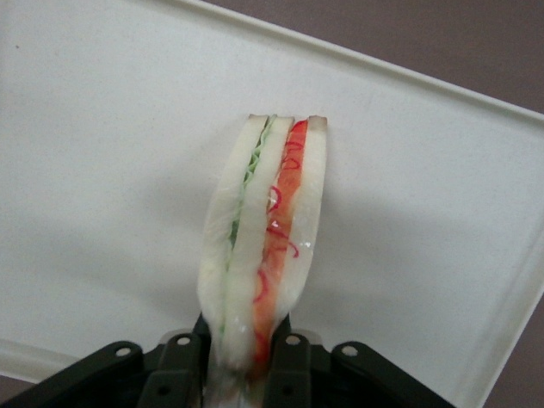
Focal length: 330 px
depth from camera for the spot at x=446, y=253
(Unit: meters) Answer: 0.217 meters
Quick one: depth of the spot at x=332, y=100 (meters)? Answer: 0.198 meters
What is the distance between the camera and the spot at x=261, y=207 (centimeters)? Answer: 14.2 centimeters
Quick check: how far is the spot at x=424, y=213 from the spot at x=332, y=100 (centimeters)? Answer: 9.2 centimeters
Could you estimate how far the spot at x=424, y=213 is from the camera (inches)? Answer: 8.3 inches
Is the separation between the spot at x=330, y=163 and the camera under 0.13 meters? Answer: no
